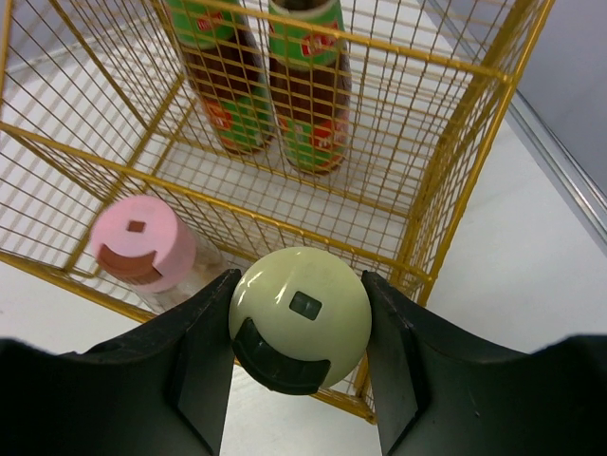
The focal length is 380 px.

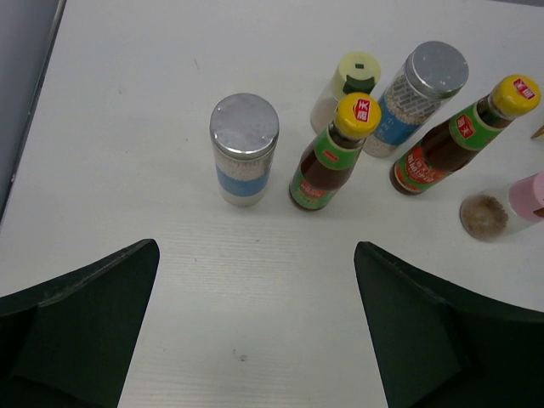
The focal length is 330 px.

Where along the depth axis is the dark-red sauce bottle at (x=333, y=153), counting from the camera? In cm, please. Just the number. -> 26.9
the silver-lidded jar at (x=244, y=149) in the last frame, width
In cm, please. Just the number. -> 5.3
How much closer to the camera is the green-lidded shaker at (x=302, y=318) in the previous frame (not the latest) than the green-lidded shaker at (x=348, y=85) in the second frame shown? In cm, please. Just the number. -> 22.4
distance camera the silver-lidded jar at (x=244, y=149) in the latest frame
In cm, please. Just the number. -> 26.2
